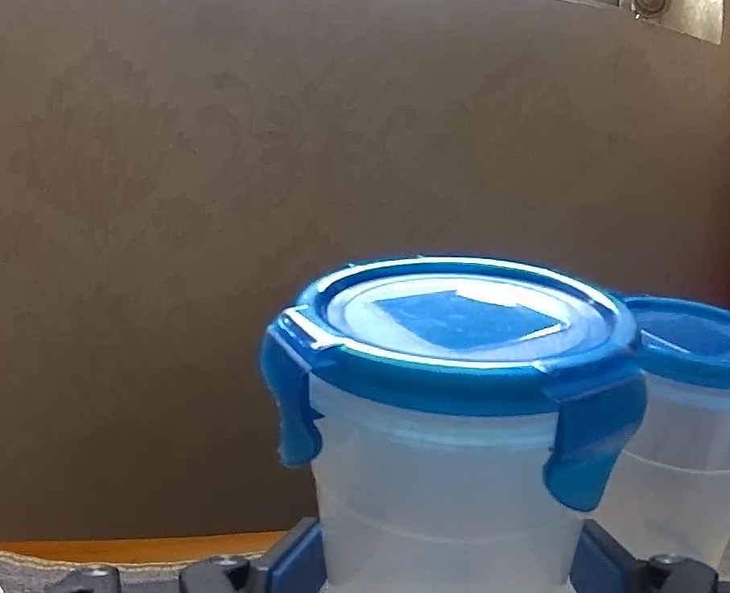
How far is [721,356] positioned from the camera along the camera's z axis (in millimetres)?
155

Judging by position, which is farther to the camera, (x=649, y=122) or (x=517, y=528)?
(x=649, y=122)

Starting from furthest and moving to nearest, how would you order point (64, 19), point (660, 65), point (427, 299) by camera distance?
point (660, 65) → point (64, 19) → point (427, 299)

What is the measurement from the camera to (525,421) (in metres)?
0.09

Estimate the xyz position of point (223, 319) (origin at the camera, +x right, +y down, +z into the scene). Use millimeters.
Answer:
(-121, 18, 504)

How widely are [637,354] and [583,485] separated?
26mm

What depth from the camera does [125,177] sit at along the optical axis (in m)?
0.46

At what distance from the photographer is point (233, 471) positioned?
0.54m

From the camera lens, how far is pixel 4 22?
15.92 inches

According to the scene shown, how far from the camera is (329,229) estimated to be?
19.70 inches

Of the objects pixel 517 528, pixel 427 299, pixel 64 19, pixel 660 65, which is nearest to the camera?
pixel 517 528

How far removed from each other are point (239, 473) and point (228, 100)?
0.33 m

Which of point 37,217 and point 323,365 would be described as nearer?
point 323,365

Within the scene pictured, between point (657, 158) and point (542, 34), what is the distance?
0.17 metres

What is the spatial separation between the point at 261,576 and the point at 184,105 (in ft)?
1.41

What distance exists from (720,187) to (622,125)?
14.1cm

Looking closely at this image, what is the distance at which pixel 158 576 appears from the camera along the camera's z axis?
0.28 m

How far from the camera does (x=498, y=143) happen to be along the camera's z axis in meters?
0.50

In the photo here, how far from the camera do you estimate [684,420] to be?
155mm

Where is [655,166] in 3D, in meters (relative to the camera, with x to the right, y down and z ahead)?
(0.277, -0.136, 0.529)

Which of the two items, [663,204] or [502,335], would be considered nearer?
[502,335]

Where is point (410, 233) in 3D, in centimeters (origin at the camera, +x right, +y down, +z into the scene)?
(3.8, -5.4, 51.1)

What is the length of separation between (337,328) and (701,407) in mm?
112
